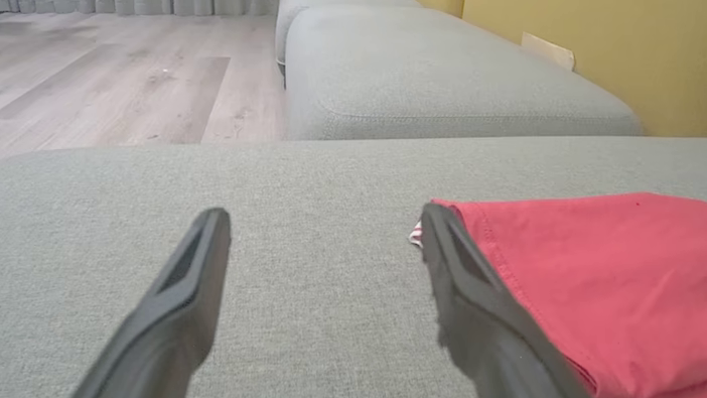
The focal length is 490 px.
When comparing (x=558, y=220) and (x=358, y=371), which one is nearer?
(x=358, y=371)

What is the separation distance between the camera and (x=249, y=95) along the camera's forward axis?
1874 mm

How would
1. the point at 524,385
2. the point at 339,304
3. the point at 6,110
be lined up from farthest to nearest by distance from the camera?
the point at 6,110
the point at 339,304
the point at 524,385

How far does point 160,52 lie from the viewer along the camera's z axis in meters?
2.448

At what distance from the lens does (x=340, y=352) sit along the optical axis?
263mm

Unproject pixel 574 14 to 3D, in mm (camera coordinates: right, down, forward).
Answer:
(473, -397, 1061)

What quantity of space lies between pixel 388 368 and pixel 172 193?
0.235m

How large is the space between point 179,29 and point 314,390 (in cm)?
321.3

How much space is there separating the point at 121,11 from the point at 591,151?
149.74 inches

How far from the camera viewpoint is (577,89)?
2.788ft

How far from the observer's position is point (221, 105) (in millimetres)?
1744

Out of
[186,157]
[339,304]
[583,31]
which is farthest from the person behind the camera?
[583,31]

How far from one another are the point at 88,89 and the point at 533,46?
1.602 meters

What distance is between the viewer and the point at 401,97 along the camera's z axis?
0.767 metres

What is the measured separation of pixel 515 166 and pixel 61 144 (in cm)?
135.6

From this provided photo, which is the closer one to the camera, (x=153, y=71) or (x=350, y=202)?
(x=350, y=202)

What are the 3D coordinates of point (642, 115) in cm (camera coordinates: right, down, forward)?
(50.0, -14.6, 87.2)

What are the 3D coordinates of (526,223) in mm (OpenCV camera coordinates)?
(107, 15, 313)

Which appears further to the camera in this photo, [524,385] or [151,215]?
[151,215]

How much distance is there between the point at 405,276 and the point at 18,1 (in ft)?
13.803

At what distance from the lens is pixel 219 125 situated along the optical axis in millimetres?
1578

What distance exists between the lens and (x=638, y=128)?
82.9 centimetres

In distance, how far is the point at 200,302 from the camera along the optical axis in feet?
0.270
